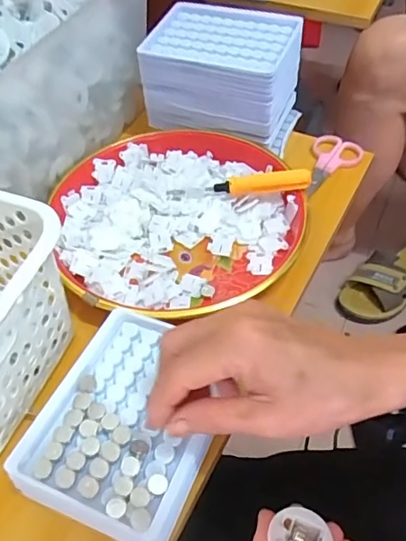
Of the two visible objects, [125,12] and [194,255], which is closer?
[194,255]

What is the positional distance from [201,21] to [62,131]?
175 mm

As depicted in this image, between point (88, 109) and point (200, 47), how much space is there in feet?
0.385

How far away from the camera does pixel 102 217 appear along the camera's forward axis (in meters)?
0.452

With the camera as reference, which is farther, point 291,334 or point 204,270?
point 204,270

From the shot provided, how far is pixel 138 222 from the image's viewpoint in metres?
0.441

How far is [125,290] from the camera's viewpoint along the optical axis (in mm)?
394

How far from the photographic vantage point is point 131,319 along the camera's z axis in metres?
0.354

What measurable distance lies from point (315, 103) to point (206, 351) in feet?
3.688

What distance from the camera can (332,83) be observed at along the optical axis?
145.2 centimetres

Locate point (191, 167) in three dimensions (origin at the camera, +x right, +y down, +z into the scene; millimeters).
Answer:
(-11, -95, 477)

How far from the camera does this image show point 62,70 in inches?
17.94

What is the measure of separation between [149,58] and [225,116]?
0.277ft

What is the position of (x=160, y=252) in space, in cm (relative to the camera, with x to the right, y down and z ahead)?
(-3.6, -1.5, 42.9)

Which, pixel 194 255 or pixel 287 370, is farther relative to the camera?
pixel 194 255

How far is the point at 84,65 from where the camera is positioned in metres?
0.467

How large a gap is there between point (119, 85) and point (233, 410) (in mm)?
379

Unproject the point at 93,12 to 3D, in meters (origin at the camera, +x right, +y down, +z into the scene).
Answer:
(-0.098, -0.231, 0.476)

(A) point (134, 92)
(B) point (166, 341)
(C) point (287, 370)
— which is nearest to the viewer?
(C) point (287, 370)

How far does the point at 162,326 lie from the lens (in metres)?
0.348

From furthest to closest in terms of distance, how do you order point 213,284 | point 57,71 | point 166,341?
point 57,71
point 213,284
point 166,341

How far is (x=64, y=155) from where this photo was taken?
0.467 m

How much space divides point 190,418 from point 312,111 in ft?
3.739
